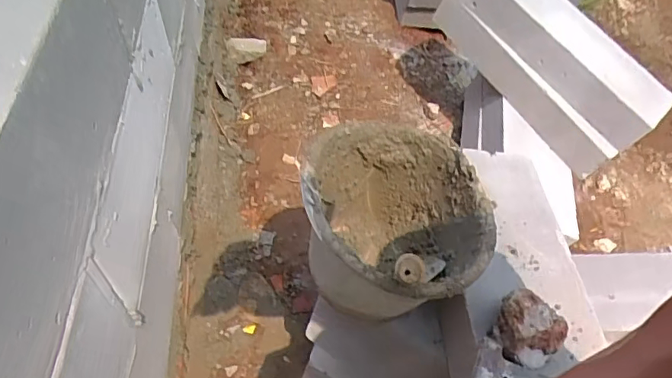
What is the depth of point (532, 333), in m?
0.625
